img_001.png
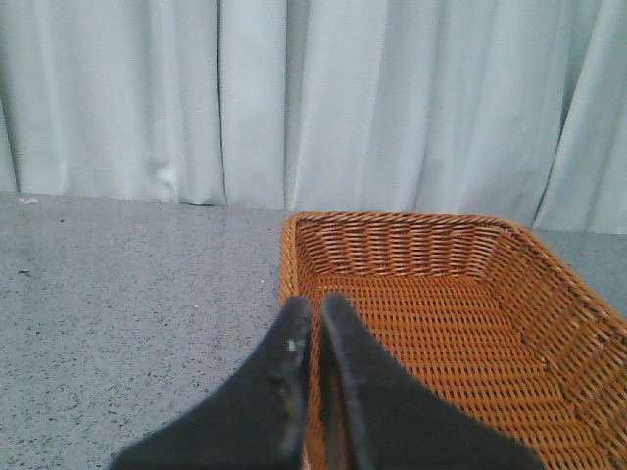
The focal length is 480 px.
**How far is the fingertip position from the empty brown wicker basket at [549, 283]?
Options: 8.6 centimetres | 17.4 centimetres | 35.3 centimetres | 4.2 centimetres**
35.3 centimetres

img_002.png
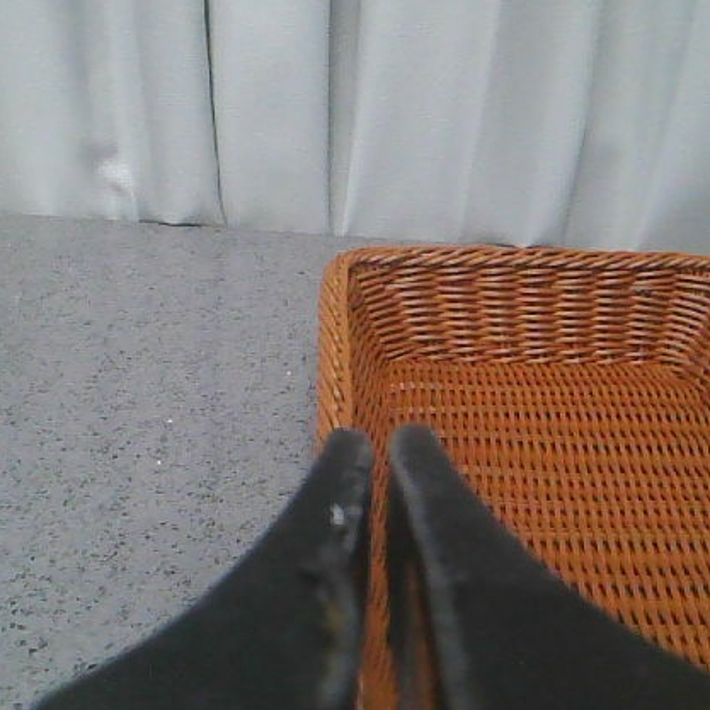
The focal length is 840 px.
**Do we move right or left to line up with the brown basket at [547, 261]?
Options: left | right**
right

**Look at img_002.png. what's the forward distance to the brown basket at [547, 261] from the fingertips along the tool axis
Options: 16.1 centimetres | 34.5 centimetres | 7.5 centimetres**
34.5 centimetres

